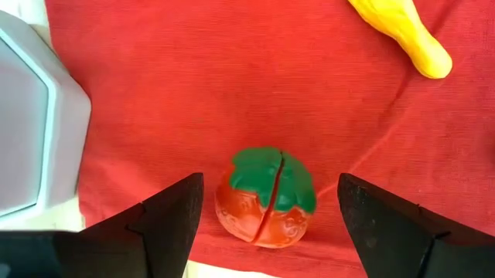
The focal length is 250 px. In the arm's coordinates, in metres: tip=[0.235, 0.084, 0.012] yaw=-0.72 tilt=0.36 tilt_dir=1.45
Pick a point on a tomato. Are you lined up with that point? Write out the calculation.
Tomato: at (265, 198)
Spot straight below the gripper: (273, 185)
Gap right in the picture ≈ 0.000 m
Gap up in the picture ≈ 0.001 m
Picture right, in the arm's axes = (cos(yaw), sin(yaw)) = (cos(-0.72), sin(-0.72)) = (0.752, -0.659)
Picture up, in the arm's axes = (-sin(yaw), cos(yaw)) = (0.659, 0.752)
Move = gap right × picture right + gap up × picture up = 0.000 × (0.752, -0.659) + 0.001 × (0.659, 0.752) = (0.001, 0.001) m
New position = tip + move = (0.235, 0.084) + (0.001, 0.001) = (0.236, 0.085) m
Distance to move = √(0.001² + 0.001²) = 0.001 m
Lined up (within 0.02 m)? 0.001 < 0.02, so yes
